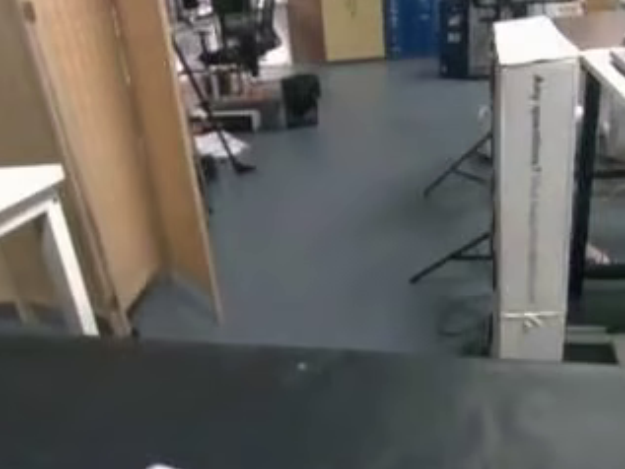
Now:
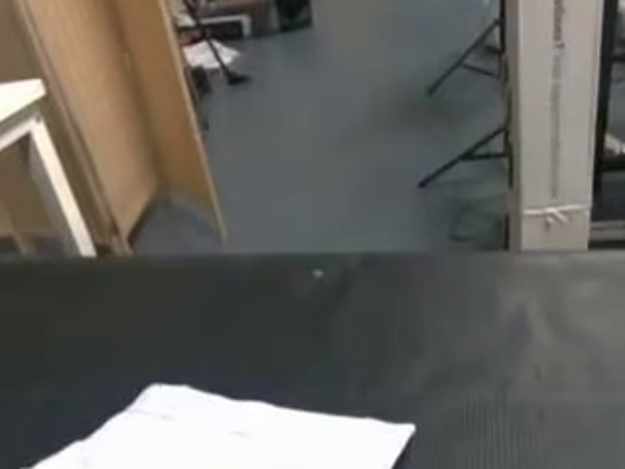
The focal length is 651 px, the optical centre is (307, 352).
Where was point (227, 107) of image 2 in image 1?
[233, 195]
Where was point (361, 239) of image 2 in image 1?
[352, 328]
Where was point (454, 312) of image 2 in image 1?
[419, 409]
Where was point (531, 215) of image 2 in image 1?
[510, 318]
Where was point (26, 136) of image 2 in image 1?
[42, 216]
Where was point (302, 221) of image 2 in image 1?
[296, 307]
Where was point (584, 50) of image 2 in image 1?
[559, 174]
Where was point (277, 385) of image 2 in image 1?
[258, 464]
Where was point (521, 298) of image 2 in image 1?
[478, 400]
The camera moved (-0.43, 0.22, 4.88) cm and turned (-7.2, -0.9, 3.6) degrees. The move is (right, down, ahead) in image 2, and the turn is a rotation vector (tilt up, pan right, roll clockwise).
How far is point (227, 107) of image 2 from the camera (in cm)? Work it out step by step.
In image 1: (233, 195)
Lens distortion: small
Without the rotation = (233, 195) rotated by (7.2, 0.9, -3.6) degrees = (228, 111)
Disparity in y = 111 - 107 = 4 px, too small to triangulate
Depth by eye ≈ 342.9 cm
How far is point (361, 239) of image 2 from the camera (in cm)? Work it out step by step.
In image 1: (352, 328)
Lens distortion: small
Without the rotation = (352, 328) rotated by (7.2, 0.9, -3.6) degrees = (359, 242)
Disparity in y = 242 - 239 = 3 px, too small to triangulate
Depth by eye ≈ 208.7 cm
